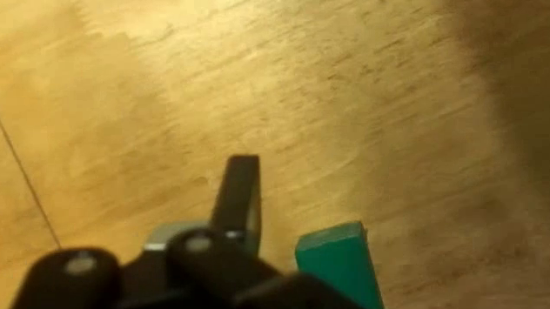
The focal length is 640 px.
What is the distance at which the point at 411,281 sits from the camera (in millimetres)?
282

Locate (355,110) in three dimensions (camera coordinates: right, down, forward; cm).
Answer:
(3.7, -2.0, 28.6)

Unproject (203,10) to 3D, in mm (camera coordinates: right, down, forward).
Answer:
(-33, -67, 296)

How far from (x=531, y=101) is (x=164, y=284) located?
0.703 feet

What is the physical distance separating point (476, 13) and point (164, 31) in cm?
14.2

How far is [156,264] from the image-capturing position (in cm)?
11.7

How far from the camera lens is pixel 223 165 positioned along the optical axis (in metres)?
0.295

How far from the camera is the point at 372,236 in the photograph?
0.934 feet

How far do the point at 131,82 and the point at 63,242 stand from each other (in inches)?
3.18

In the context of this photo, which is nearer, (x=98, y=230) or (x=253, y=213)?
(x=253, y=213)

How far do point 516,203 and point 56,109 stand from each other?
215 millimetres

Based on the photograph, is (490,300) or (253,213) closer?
(253,213)

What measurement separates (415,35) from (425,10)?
0.47 inches

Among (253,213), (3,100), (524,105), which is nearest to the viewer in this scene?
(253,213)

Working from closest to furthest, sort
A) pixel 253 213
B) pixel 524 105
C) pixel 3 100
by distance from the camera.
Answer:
1. pixel 253 213
2. pixel 524 105
3. pixel 3 100

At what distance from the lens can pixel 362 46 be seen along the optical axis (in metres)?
0.286

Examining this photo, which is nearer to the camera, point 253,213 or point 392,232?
point 253,213

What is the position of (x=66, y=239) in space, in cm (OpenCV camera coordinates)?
(-9.6, 4.0, 30.5)

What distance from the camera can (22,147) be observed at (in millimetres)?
308

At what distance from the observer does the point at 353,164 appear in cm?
28.6

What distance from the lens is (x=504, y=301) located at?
0.276 metres

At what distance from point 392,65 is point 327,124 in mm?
39

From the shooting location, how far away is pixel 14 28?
30.9 centimetres
